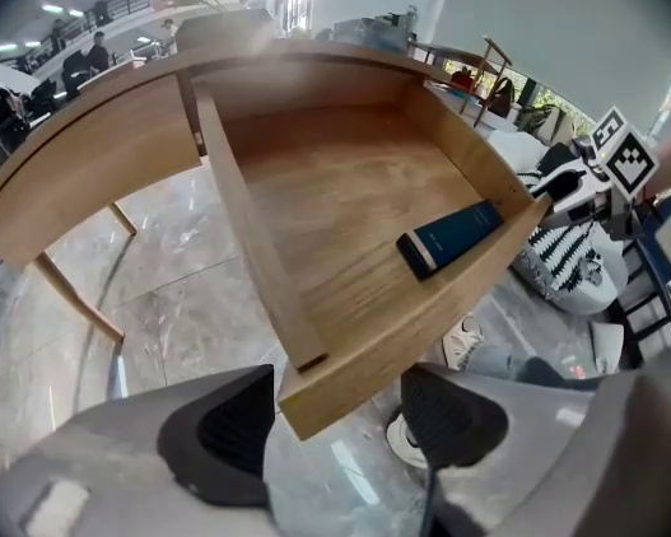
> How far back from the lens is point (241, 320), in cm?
40.3 cm
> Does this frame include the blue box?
yep
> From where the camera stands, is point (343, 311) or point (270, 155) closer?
point (343, 311)
